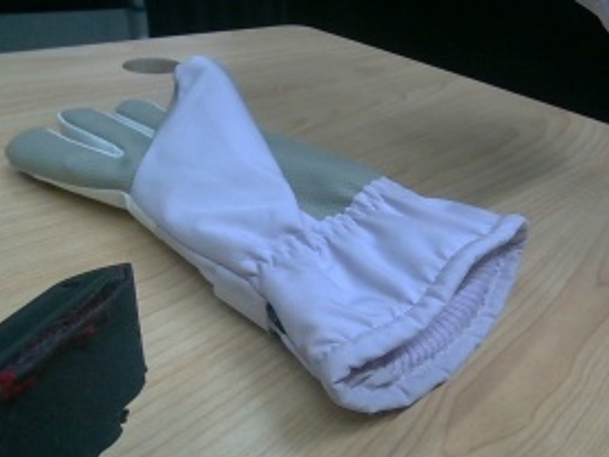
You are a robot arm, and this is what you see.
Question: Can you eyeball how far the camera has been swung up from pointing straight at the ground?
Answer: 57 deg

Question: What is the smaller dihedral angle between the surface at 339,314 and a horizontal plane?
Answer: 11 deg

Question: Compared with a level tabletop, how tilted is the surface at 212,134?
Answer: 24 deg

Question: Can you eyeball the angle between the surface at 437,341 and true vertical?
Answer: 18 deg

